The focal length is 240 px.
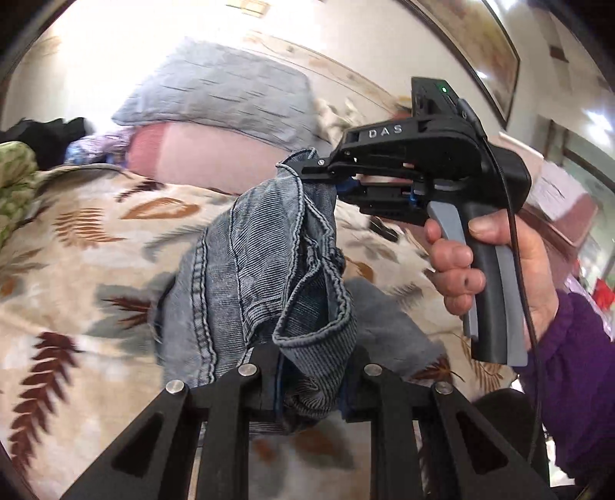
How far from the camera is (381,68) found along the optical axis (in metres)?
0.796

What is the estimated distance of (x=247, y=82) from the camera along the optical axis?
0.509m

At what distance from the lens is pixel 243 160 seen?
592 mm

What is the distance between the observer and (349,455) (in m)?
0.157

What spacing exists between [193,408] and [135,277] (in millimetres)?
259

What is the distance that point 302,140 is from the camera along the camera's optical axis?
61.6 cm

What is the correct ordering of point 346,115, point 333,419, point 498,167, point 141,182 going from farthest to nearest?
point 346,115, point 141,182, point 333,419, point 498,167

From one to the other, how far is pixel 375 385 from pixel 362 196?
15.9 cm

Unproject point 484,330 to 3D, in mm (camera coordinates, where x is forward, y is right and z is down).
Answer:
(101, 99, 37)

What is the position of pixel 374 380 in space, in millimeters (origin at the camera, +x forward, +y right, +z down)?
(70, 23, 39)

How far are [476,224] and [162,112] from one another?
693mm

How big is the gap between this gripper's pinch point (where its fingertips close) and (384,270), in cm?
43.4

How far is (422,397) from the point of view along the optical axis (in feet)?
0.213

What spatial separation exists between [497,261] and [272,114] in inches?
25.09

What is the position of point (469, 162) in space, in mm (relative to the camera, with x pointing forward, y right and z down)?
(97, 88, -56)

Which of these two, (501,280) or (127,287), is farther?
(127,287)

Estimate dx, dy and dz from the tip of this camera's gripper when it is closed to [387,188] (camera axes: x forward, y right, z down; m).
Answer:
(0.049, 0.067, -0.098)

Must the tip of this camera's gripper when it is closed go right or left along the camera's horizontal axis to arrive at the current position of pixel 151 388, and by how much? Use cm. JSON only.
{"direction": "left", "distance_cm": 13.1}

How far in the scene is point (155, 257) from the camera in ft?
0.951

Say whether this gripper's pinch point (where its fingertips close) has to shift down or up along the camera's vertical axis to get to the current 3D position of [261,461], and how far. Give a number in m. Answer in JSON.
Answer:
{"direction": "down", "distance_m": 0.117}

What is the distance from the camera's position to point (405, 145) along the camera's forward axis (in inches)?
4.36

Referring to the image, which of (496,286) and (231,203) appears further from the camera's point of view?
(231,203)

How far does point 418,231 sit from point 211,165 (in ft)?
2.497

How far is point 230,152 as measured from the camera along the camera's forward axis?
568mm

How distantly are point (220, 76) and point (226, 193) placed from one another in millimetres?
354

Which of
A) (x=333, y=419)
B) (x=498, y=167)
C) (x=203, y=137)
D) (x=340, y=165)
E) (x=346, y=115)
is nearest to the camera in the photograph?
(x=498, y=167)

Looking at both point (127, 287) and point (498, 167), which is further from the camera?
point (127, 287)
